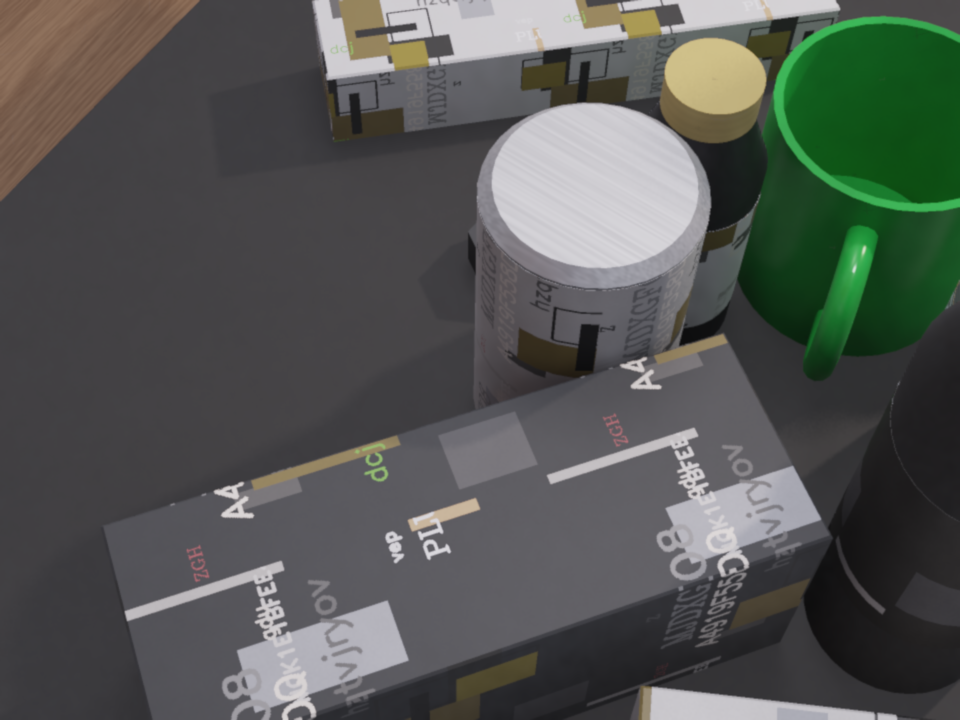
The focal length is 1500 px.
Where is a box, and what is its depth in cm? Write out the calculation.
Location: (482, 559)
Edge pixels: (140, 682), (800, 477)
Apparent size = sqrt((800 - 140)**2 + (682 - 477)**2) = 691 px
Actual size ~ 18.7 cm
Distance from the camera = focal length * actual size / apparent size = 1500 * 18.7 / 691 = 40.6 cm
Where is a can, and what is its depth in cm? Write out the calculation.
Location: (582, 247)
Edge pixels: (590, 373), (595, 104)
Apparent size = sqrt((595 - 590)**2 + (373 - 104)**2) = 269 px
Actual size ~ 7.8 cm
Distance from the camera = focal length * actual size / apparent size = 1500 * 7.8 / 269 = 43.5 cm
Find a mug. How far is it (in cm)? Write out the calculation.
Location: (874, 144)
Edge pixels: (848, 20), (848, 355)
Apparent size = 355 - 20 = 335 px
Actual size ~ 11.6 cm
Distance from the camera = focal length * actual size / apparent size = 1500 * 11.6 / 335 = 51.9 cm
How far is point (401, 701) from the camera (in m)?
0.396
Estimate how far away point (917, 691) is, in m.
0.468
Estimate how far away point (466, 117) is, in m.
0.585
